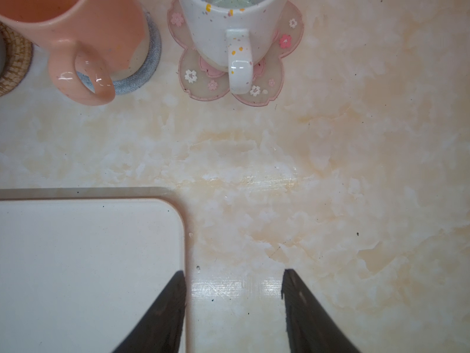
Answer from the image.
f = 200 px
how far from the tan rattan coaster near (16, 67) are the gripper tips right now
(in mm) Format: JSON

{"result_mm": 315}

Determine whether the pink flower coaster near (272, 61) is within 500 mm of the end-effector fingertips. Format: JSON

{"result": true}

If the end effector should aim straight at the grey-blue coaster near (150, 61), what in-plane move is needed? (in mm) Format: JSON Use signs: + is left and down.

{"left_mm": 90, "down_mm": -89}

Please estimate how far the grey-blue coaster near (150, 61) lies ahead of the gripper tips along its pointing axis. (in mm) Format: JSON

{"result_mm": 187}

